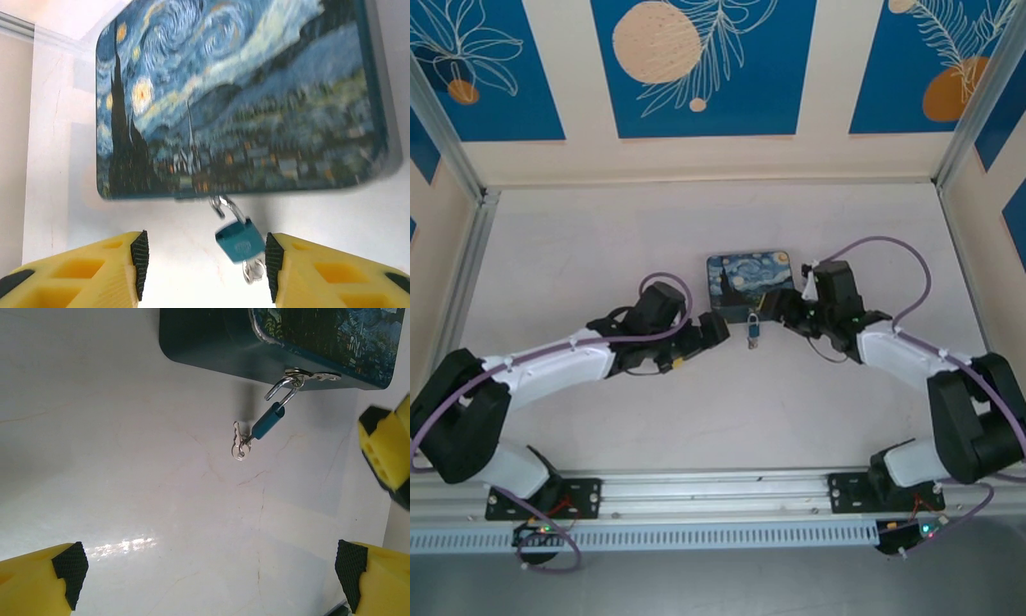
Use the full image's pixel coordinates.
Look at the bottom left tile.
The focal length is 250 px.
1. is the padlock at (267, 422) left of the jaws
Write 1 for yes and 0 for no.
0
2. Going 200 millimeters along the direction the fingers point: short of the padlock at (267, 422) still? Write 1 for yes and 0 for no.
0
